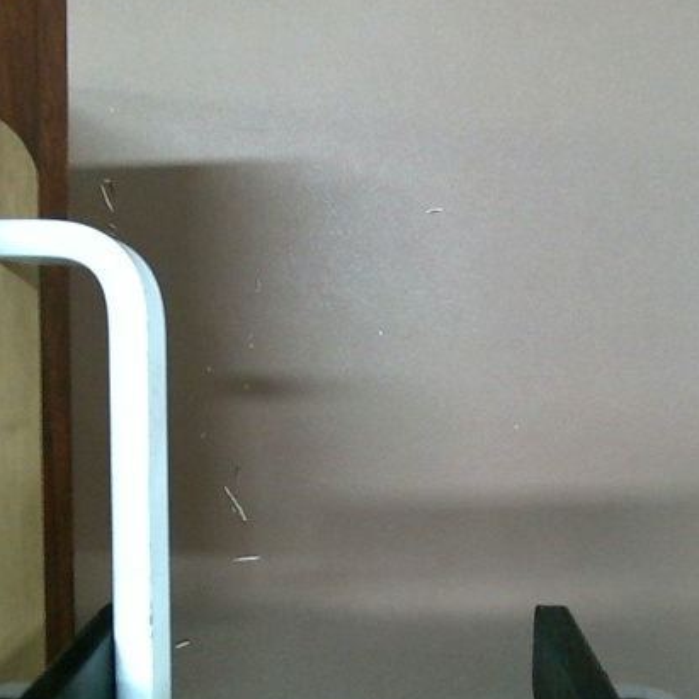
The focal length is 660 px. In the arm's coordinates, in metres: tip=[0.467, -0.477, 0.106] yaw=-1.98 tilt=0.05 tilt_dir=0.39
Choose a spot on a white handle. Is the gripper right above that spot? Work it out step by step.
White handle: pixel (16, 240)
Spot straight below the gripper: (369, 504)
Offset right in the picture ≈ -0.062 m
Offset up in the picture ≈ 0.092 m
Picture right, in the arm's axes = (cos(yaw), sin(yaw)) = (cos(-1.98), sin(-1.98)) = (-0.398, -0.917)
Picture up, in the arm's axes = (-sin(yaw), cos(yaw)) = (0.917, -0.398)
Move = offset right × picture right + offset up × picture up = -0.062 × (-0.398, -0.917) + 0.092 × (0.917, -0.398) = (0.109, 0.020) m
Target = tip + move = (0.467, -0.477) + (0.109, 0.020) = (0.576, -0.457) m
Distance to move = √(0.109² + 0.020²) = 0.111 m
Lined up (within 0.02 m)? 0.111 ≥ 0.02, so no
